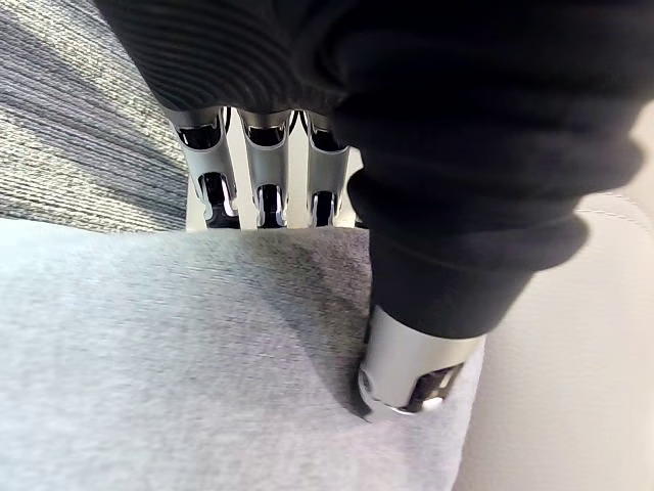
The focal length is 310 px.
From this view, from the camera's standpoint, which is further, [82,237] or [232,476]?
[82,237]

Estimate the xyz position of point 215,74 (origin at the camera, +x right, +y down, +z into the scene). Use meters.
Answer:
(-0.031, -0.046, 0.079)

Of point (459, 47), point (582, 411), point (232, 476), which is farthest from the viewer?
point (582, 411)

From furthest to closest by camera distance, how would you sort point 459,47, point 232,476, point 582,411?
point 582,411 > point 232,476 > point 459,47

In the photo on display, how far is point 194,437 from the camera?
82mm

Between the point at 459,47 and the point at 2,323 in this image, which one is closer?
the point at 459,47

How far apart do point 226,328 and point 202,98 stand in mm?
69

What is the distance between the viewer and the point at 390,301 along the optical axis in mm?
74

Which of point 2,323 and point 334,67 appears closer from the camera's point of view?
point 334,67

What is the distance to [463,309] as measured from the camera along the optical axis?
2.54 inches

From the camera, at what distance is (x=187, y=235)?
0.108m

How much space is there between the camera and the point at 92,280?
0.098 meters

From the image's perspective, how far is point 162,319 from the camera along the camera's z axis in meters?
0.095

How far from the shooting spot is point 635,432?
0.107m

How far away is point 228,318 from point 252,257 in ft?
0.068

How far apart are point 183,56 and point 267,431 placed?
3.88 inches

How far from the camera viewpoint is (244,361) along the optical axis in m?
0.093

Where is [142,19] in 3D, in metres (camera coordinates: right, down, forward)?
(-0.040, -0.048, 0.063)

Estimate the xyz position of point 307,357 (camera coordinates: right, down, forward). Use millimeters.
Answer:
(-9, 32, 96)

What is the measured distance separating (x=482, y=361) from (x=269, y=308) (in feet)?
0.260

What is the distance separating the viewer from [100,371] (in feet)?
0.285

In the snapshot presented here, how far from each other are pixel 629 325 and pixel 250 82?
0.534ft

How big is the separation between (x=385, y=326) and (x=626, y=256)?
0.131m
